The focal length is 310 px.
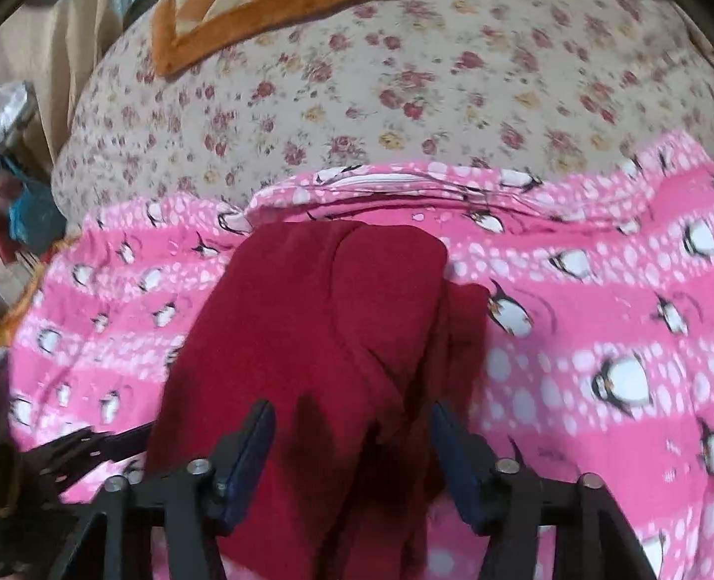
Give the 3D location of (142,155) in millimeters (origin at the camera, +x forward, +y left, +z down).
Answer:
(428, 389, -265)

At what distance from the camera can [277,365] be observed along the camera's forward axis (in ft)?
0.539

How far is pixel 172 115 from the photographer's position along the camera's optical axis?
1.239 ft

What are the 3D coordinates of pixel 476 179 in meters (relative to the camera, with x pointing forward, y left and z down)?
(0.277, -0.119, -0.113)

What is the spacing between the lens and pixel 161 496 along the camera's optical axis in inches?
2.20

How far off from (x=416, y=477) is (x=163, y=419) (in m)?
0.158

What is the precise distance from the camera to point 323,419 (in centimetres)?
13.9

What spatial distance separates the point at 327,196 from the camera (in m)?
0.321

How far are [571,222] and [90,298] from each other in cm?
72.2

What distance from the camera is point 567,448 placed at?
0.135 m

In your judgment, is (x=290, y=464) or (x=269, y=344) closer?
(x=290, y=464)

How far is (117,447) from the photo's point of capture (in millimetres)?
141

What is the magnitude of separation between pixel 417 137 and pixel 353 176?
0.095m

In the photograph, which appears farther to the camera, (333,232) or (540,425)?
(333,232)

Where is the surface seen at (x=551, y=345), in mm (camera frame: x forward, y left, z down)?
(192, -145, 37)

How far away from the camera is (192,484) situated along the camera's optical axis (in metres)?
0.058

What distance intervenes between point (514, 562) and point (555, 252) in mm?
306

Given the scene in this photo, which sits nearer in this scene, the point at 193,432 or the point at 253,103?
the point at 193,432

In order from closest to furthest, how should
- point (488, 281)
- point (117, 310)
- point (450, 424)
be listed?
point (450, 424) → point (488, 281) → point (117, 310)

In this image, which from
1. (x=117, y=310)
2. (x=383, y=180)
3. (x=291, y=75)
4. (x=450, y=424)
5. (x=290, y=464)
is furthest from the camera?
(x=117, y=310)

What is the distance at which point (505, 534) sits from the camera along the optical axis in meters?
0.045

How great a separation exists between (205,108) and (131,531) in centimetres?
48.7

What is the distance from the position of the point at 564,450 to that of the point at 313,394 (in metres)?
0.155
